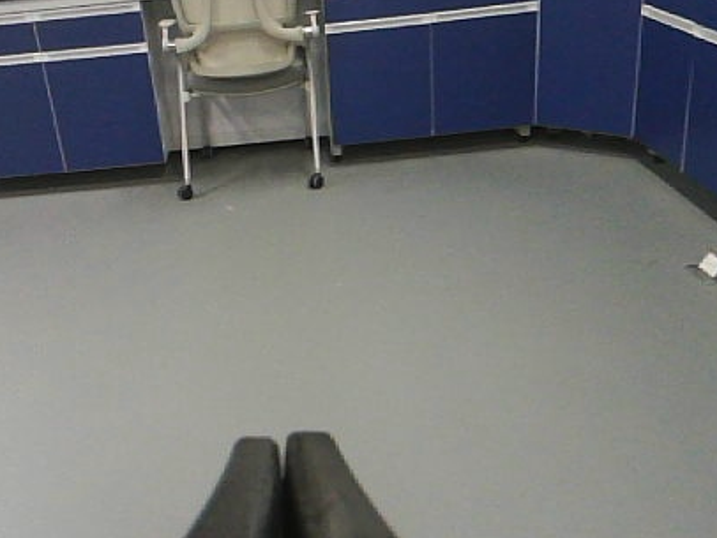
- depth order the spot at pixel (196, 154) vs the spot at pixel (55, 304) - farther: spot at pixel (196, 154)
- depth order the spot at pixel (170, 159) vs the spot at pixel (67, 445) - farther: spot at pixel (170, 159)
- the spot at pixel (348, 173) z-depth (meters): 3.3
